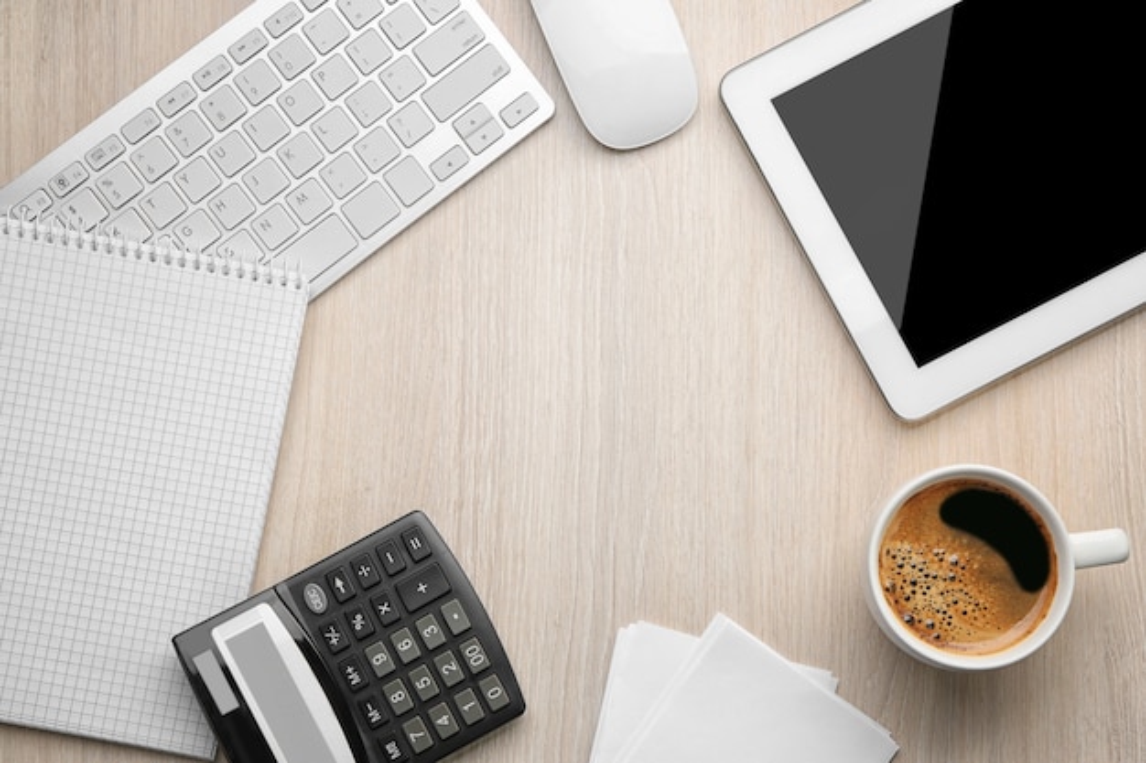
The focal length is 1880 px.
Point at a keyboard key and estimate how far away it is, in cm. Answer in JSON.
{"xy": [465, 83], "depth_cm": 82.8}
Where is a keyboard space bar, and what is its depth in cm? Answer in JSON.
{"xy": [319, 247], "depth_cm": 82.2}
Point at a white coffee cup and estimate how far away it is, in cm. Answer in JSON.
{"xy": [969, 562], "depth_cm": 79.4}
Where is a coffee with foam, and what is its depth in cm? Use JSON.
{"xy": [967, 566], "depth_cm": 79.4}
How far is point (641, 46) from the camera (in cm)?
82.1
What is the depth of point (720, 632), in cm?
80.3
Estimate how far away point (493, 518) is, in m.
0.819
